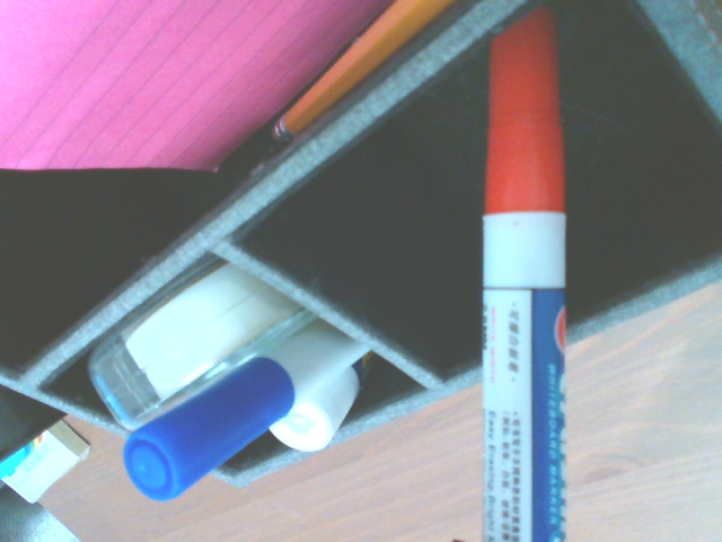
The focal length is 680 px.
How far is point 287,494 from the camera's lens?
0.34 metres

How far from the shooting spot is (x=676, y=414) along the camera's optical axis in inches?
9.68

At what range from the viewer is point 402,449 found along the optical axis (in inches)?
11.82

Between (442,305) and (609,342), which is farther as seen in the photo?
(609,342)

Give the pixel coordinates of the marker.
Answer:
(524, 305)

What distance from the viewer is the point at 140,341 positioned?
0.608 ft

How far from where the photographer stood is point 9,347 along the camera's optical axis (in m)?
0.20

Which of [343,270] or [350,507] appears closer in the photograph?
[343,270]

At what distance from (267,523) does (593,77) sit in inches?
10.79

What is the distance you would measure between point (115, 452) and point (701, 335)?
11.56 inches

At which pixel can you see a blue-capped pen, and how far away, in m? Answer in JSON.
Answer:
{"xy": [225, 424], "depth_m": 0.147}

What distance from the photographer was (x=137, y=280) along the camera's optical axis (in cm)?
16.9

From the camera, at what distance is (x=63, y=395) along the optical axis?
203 mm

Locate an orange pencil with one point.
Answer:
(350, 62)

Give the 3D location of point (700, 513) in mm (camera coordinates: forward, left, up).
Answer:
(264, -129, -95)

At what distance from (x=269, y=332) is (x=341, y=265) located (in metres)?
0.03

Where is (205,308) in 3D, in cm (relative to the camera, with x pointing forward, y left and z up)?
(18.5, 4.2, -1.2)

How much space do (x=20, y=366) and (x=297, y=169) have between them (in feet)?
0.37

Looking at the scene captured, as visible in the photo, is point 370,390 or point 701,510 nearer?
point 370,390

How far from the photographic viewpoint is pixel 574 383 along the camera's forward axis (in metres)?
0.25
